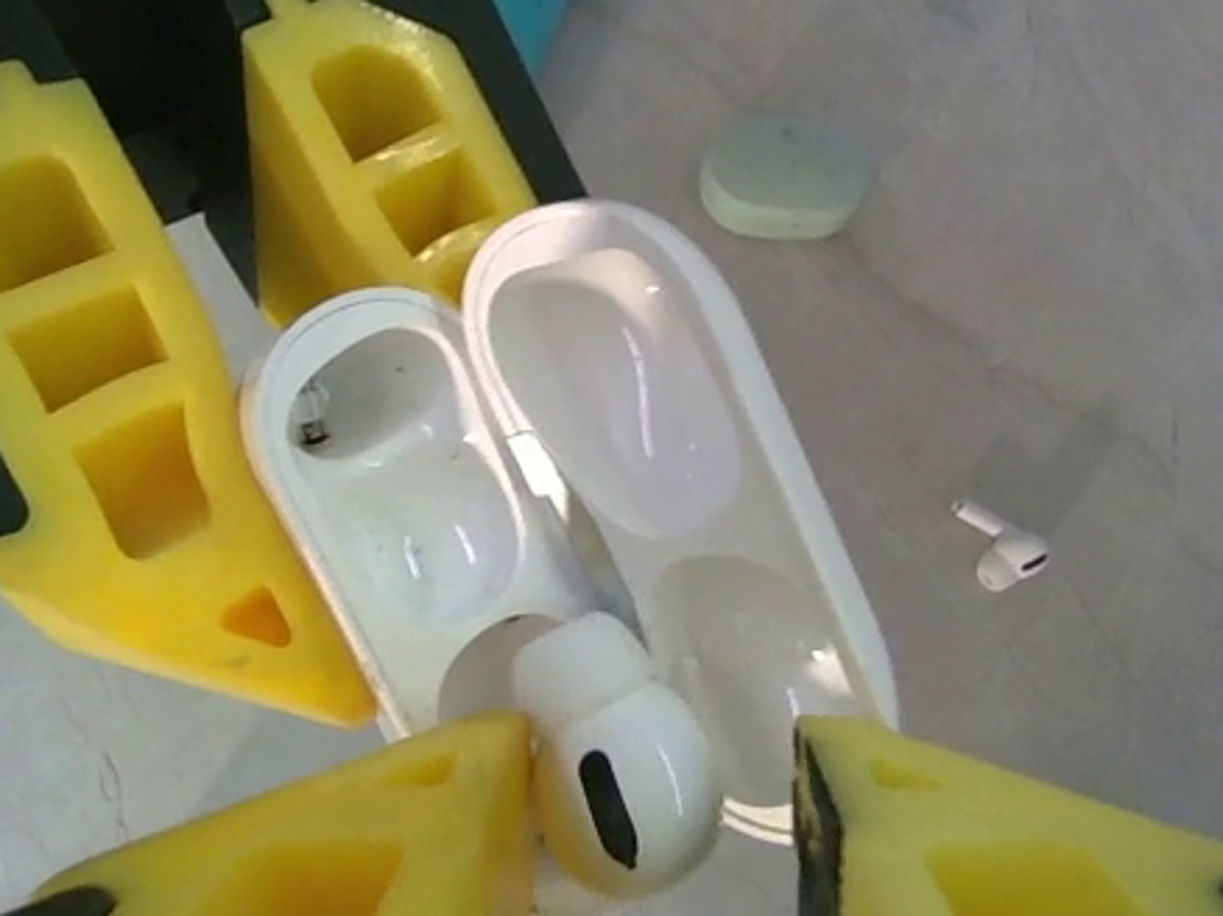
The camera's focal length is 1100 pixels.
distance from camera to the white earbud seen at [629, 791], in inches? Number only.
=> 3.4
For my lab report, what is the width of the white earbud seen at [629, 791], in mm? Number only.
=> 14
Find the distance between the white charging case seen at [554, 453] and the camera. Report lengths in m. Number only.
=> 0.093
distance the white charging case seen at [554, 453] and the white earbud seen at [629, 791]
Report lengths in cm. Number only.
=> 2.8
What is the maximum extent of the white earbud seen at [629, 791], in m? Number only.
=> 0.022
